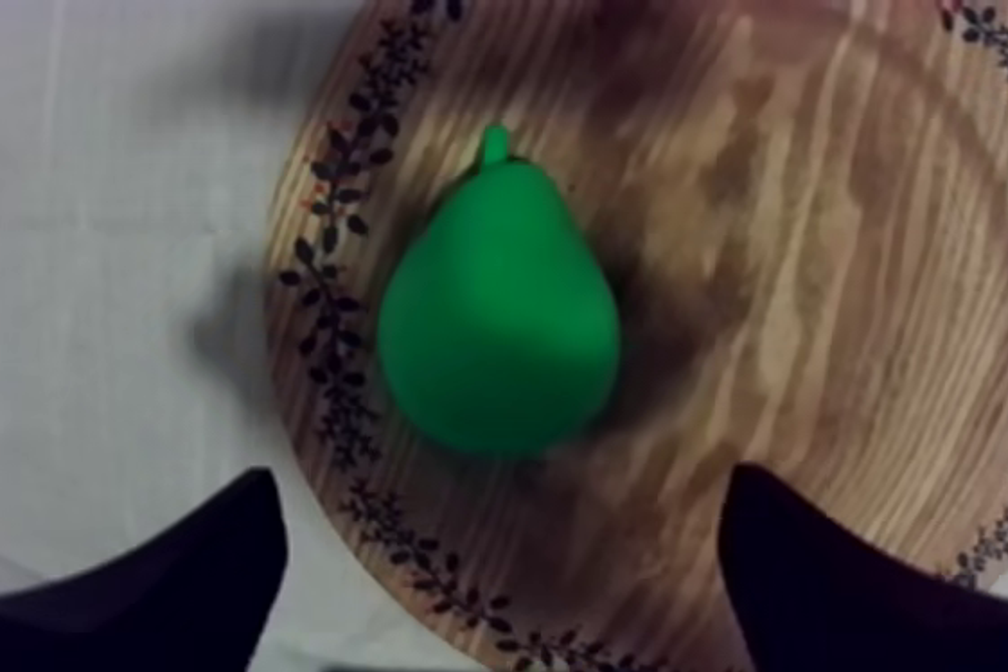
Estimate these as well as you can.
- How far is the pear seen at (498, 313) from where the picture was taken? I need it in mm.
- That's 167 mm.
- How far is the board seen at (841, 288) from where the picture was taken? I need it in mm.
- That's 214 mm.
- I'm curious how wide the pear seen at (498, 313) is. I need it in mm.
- 64 mm wide.
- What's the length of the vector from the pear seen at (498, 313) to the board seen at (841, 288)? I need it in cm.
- Estimated: 12.0 cm.
